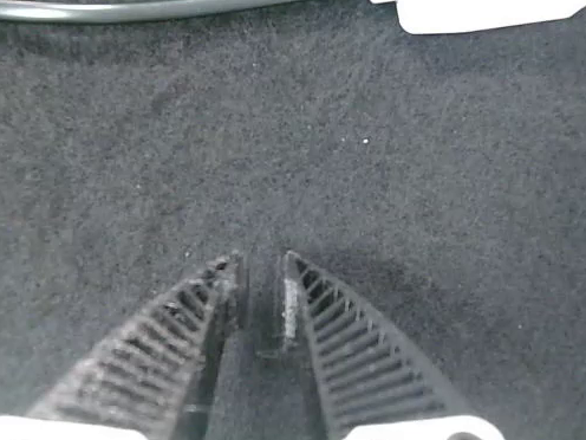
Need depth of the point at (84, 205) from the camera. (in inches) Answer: approximately 5.5 inches
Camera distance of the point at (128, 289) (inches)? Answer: approximately 5.5 inches
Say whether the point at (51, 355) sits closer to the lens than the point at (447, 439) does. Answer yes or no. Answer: no
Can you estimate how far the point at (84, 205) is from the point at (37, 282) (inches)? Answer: approximately 0.9 inches
